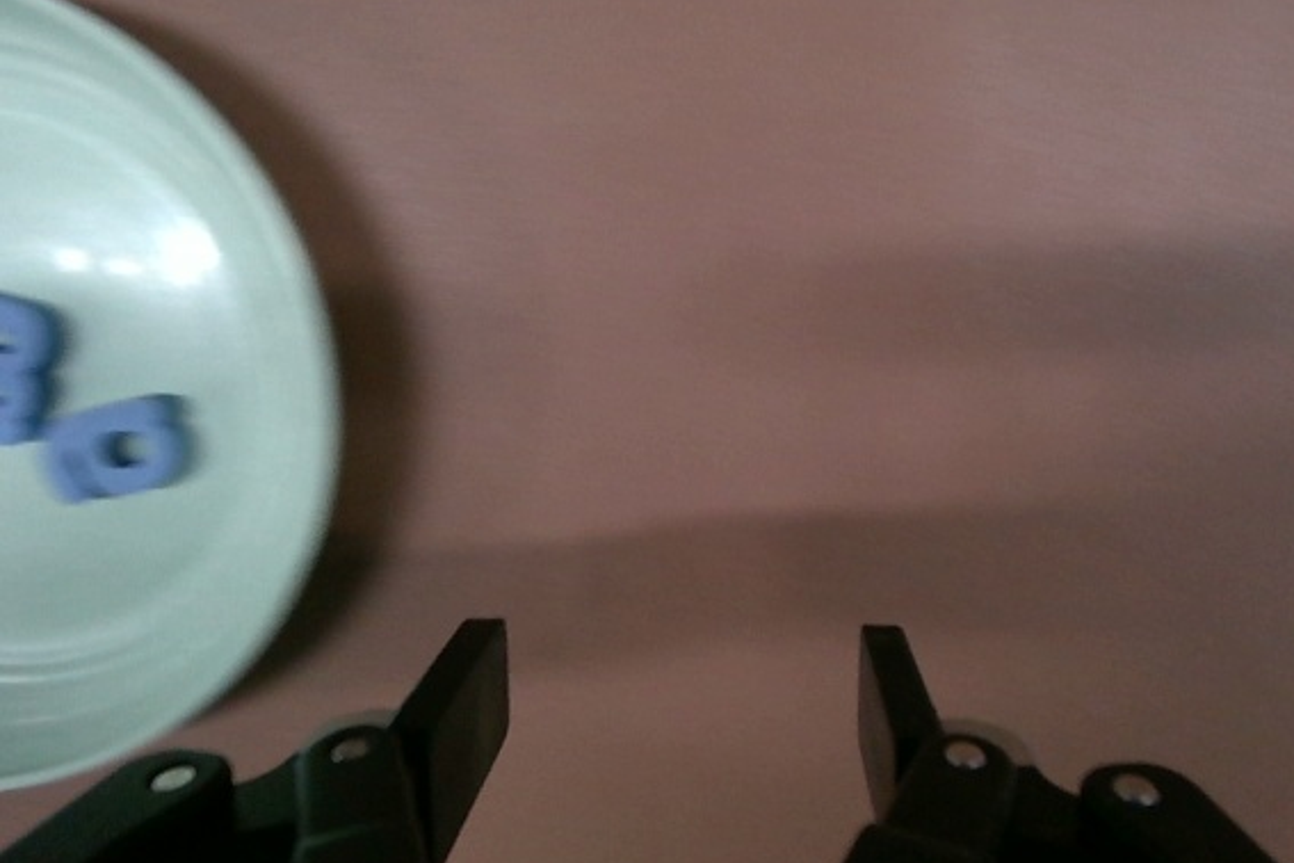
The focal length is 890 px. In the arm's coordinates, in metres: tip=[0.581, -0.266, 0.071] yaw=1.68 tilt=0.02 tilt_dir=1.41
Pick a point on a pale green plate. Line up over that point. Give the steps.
Pale green plate: at (144, 224)
Spot straight below the gripper: (694, 557)
Gap right in the picture ≈ -0.138 m
Gap up in the picture ≈ 0.093 m
Picture right, in the arm's axes = (cos(yaw), sin(yaw)) = (cos(1.68), sin(1.68)) = (-0.109, 0.994)
Picture up, in the arm's axes = (-sin(yaw), cos(yaw)) = (-0.994, -0.109)
Move = gap right * picture right + gap up * picture up = -0.138 * (-0.109, 0.994) + 0.093 * (-0.994, -0.109) = (-0.077, -0.147) m
New position = tip + move = (0.581, -0.266) + (-0.077, -0.147) = (0.504, -0.413) m
Distance to move = sqrt((-0.077)^2 + (-0.147)^2) = 0.166 m
Lined up before moving (within 0.02 m)? 0.166 >= 0.02, so no
